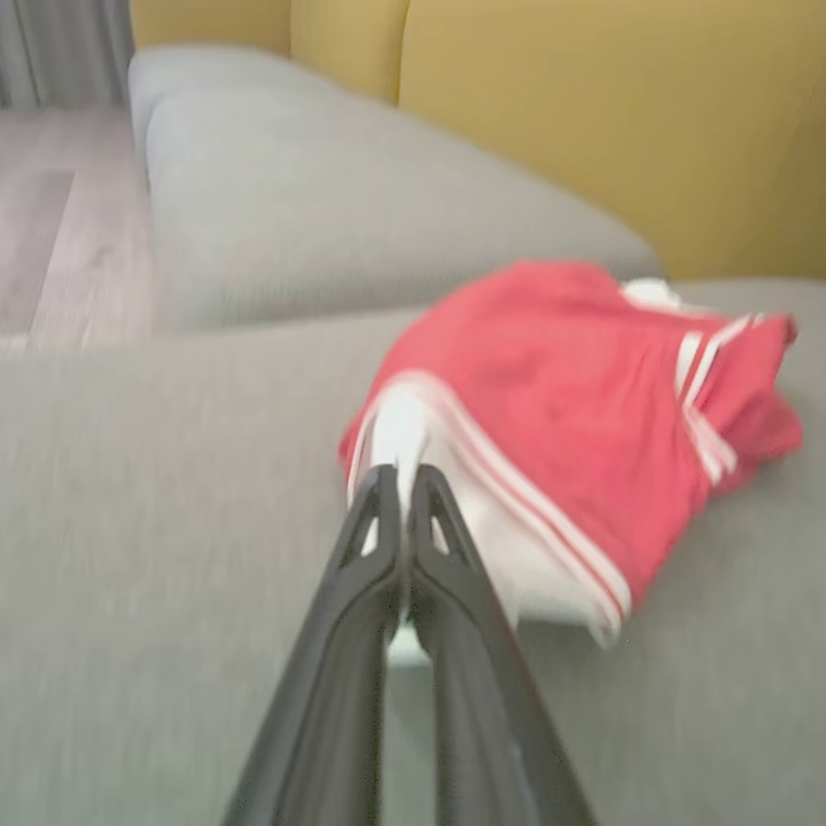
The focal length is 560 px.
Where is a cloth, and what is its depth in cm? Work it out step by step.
Location: (587, 403)
Edge pixels: (436, 306), (701, 507)
Span in pixels = sqrt((701 - 436)**2 + (507 - 306)**2) = 333 px
Real span ~ 12.8 cm
Depth = focal length * real span / span in pixels = 560 * 12.8 / 333 = 21.5 cm
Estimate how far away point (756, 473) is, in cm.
25.1
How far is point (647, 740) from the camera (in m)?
0.156
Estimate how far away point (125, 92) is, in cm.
291.1
